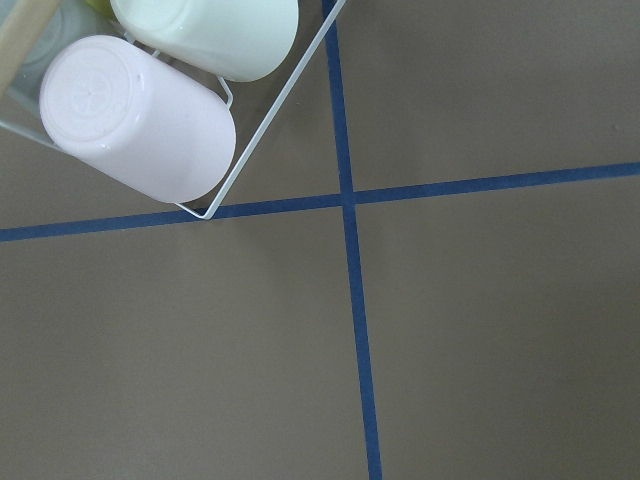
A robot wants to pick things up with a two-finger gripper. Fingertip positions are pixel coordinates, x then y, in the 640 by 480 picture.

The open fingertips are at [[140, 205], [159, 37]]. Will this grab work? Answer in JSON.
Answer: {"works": true}

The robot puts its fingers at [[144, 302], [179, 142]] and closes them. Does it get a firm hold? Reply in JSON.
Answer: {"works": false, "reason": "finger_hits_object"}

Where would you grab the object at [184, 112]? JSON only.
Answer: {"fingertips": [[100, 194], [186, 49]]}

